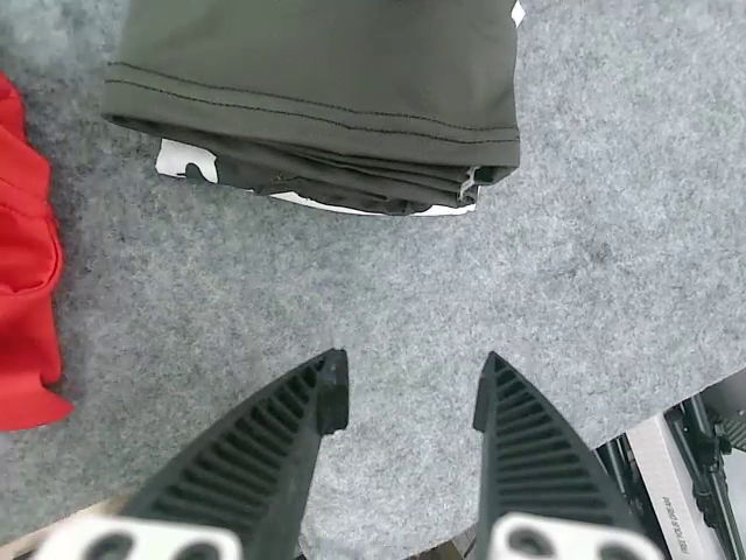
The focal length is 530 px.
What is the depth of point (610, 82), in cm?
27.2
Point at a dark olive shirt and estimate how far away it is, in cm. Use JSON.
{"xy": [328, 70], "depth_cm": 19.8}
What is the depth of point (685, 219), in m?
0.29
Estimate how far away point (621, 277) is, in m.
0.28
